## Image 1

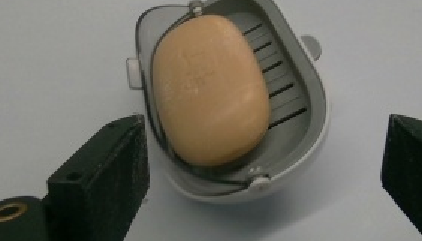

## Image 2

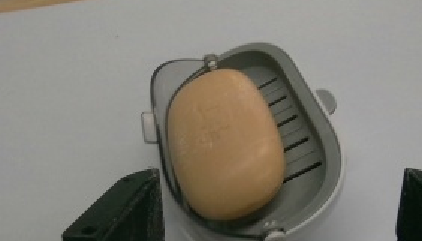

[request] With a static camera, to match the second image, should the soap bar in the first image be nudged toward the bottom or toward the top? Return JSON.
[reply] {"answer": "toward the bottom"}
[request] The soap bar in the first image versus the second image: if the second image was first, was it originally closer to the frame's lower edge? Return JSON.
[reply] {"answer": "yes"}
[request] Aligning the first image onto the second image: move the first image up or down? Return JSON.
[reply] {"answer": "down"}
